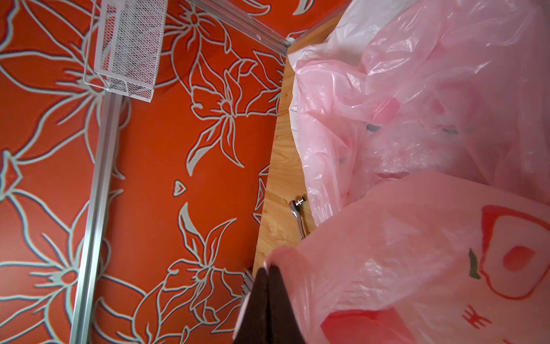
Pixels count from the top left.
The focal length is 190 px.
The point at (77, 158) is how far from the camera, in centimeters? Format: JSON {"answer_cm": 42.4}
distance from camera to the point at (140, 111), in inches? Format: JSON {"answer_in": 18.8}
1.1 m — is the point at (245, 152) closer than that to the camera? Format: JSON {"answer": true}
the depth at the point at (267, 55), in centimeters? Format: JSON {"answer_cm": 65.4}
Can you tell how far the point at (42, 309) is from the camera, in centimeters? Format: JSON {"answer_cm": 41.4}
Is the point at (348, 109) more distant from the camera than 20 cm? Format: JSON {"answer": true}
